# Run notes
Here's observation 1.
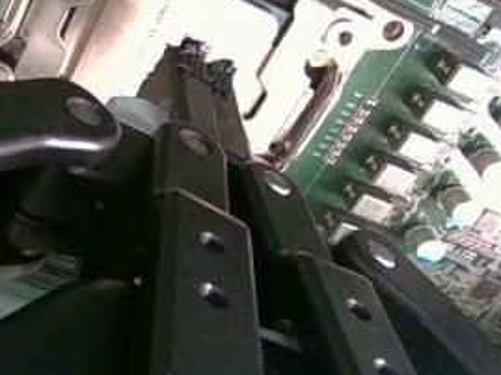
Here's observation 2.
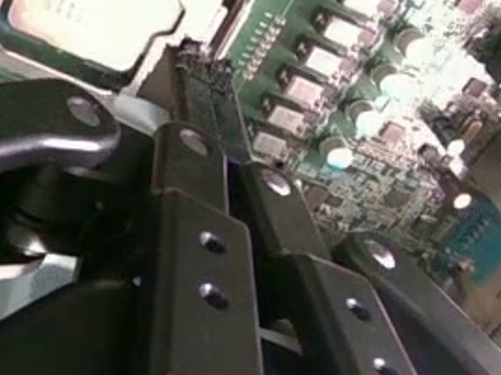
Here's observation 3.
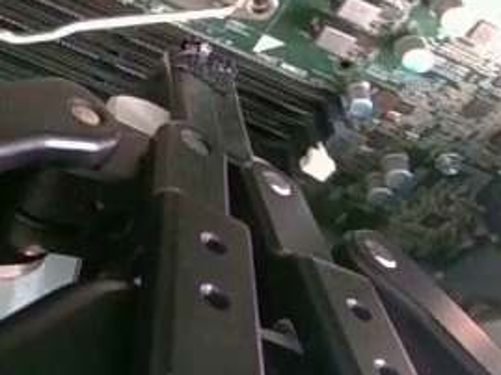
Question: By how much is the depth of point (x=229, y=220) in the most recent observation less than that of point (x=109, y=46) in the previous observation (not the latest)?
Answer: 10 centimeters

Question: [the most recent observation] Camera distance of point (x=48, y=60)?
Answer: 20 centimeters

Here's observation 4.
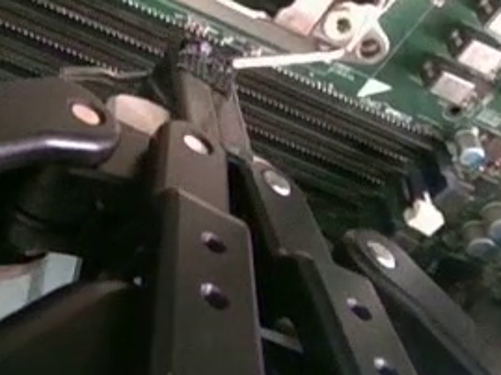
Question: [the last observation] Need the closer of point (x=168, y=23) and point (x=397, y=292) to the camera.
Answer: Point (x=397, y=292)

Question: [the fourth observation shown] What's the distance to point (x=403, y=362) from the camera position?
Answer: 9 centimeters

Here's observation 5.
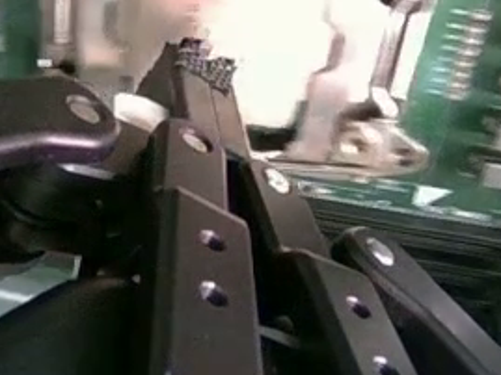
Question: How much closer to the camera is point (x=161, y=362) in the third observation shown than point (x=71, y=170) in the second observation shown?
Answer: 4 centimeters

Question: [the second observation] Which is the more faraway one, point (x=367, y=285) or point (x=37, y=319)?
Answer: Point (x=367, y=285)

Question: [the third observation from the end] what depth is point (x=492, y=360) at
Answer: 11 centimeters

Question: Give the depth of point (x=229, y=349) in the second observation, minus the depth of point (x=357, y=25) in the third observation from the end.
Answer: -12 centimeters

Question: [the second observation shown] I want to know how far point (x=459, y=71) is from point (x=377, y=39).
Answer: 3 centimeters

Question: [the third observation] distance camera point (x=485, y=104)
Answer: 23 centimeters

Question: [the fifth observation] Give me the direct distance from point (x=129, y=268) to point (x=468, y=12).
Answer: 10 centimeters

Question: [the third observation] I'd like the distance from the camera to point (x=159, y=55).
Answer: 21 centimeters

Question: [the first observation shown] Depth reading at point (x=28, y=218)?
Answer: 11 centimeters

